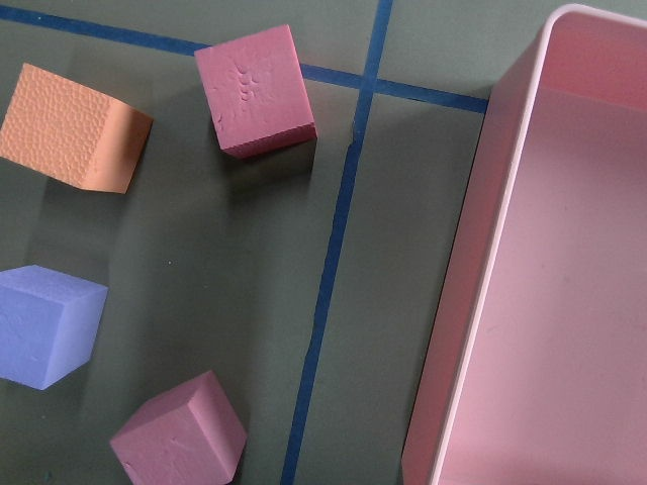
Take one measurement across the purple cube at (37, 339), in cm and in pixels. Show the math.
True size ≈ 8.1 cm
Opposite edges: (26, 384), (56, 272)
Apparent size = √((56 − 26)² + (384 − 272)²) = 116 px
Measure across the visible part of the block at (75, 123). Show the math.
True size ≈ 6.0 cm
Opposite edges: (54, 178), (90, 88)
Apparent size = √((90 − 54)² + (178 − 88)²) = 97 px
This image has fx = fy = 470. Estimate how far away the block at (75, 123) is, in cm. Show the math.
Depth = focal length × true size / apparent size = 470 × 6.0 / 97 = 29.1 cm
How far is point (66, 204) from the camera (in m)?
0.350
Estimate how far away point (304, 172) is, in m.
0.343
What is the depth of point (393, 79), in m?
0.337
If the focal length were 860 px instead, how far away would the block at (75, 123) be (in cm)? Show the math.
Depth = focal length × true size / apparent size = 860 × 6.0 / 97 = 53.2 cm
